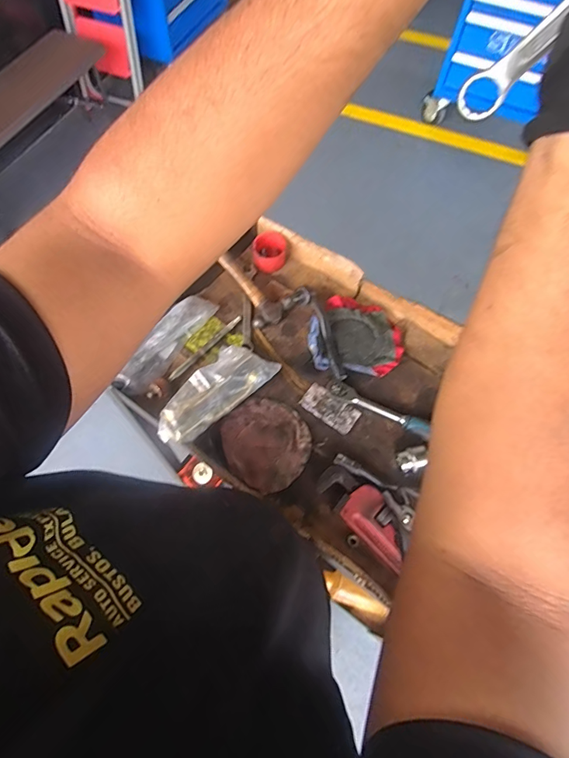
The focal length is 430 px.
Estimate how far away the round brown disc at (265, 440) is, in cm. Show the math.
Edge pixels: (265, 397), (265, 495)
Physical span ≈ 16.2 cm
Span in pixels = 495 − 397 = 98 px
Depth = focal length × physical span / span in pixels = 430 × 16.2 / 98 = 71.1 cm
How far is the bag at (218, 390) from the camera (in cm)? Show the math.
Edge pixels: (158, 435), (258, 355)
Physical span ≈ 21.5 cm
Span in pixels = √((258 − 158)² + (435 − 355)²) = 128 px
Depth = focal length × physical span / span in pixels = 430 × 21.5 / 128 = 72.2 cm
